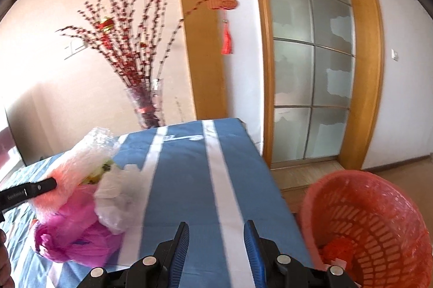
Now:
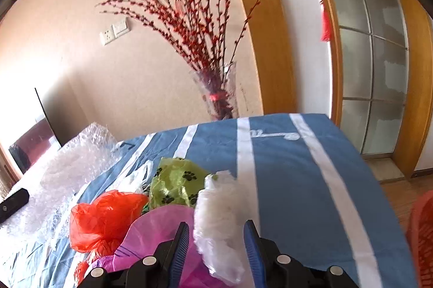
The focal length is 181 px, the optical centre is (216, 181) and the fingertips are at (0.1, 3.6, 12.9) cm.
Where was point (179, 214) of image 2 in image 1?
[87, 196]
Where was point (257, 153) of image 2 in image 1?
[162, 152]
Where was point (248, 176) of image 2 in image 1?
[150, 169]
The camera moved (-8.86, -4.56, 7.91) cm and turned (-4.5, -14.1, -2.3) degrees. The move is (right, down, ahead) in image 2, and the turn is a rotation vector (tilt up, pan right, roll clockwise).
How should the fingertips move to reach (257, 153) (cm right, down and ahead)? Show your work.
In image 1: (162, 152)
Lens distortion: too large to triangulate
Depth ≈ 30.5 cm
Right of the camera = (x − centre x) × depth ÷ focal length = (257 − 216) × 30.5 ÷ 181 = 6.9 cm
Down from the camera = (y − centre y) × depth ÷ focal length = (153 − 181) × 30.5 ÷ 181 = -4.7 cm
From the fingertips = (right, down, depth) − fingertips = (6.9, -4.7, 30.5) − (0.1, 3.6, 12.9) = (6.8, -8.3, 17.6) cm
If I closed now, would that point be between the fingertips? no
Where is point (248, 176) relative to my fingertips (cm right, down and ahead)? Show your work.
In image 1: (150, 169)
Lens distortion: too large to triangulate
Depth ≈ 26.7 cm
Right of the camera = (x − centre x) × depth ÷ focal length = (248 − 216) × 26.7 ÷ 181 = 4.7 cm
Down from the camera = (y − centre y) × depth ÷ focal length = (176 − 181) × 26.7 ÷ 181 = -0.7 cm
From the fingertips = (right, down, depth) − fingertips = (4.7, -0.7, 26.7) − (0.1, 3.6, 12.9) = (4.6, -4.3, 13.8) cm
If I closed now, would that point be between the fingertips? no
